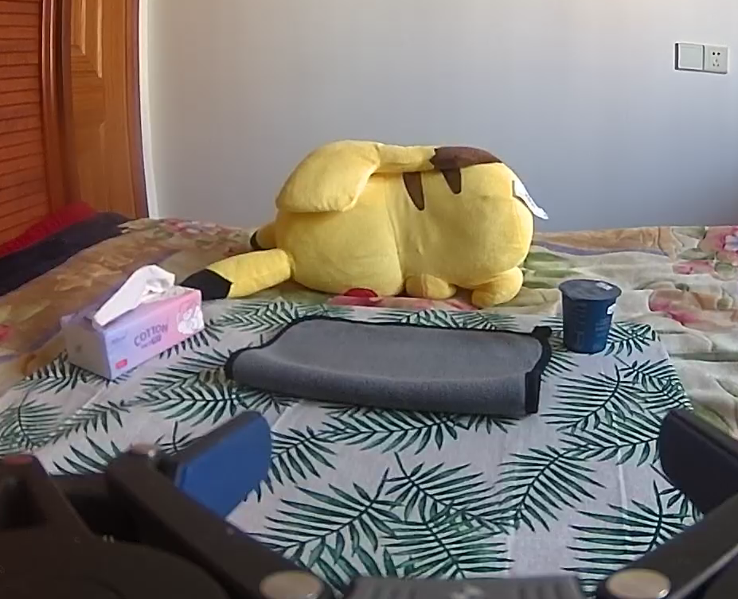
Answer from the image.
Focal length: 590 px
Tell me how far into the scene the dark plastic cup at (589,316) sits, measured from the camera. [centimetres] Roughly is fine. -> 58 cm
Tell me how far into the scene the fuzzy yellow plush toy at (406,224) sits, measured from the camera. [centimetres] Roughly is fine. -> 82 cm
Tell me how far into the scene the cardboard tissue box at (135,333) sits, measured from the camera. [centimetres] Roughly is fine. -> 59 cm
